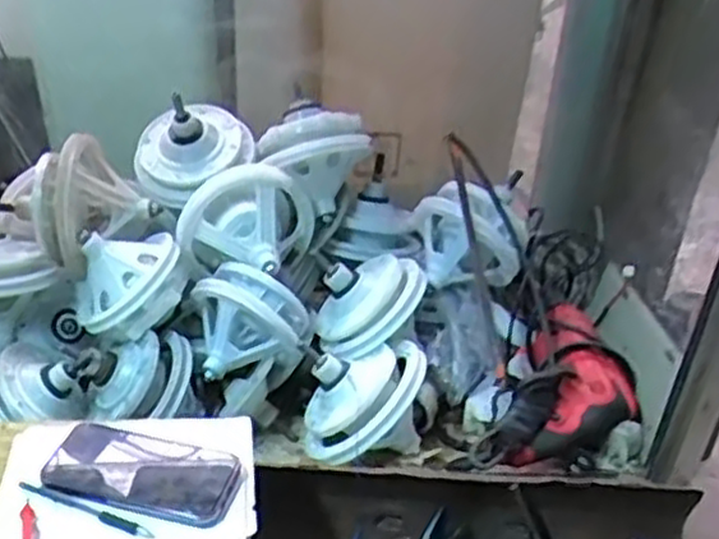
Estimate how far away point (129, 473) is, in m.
0.73
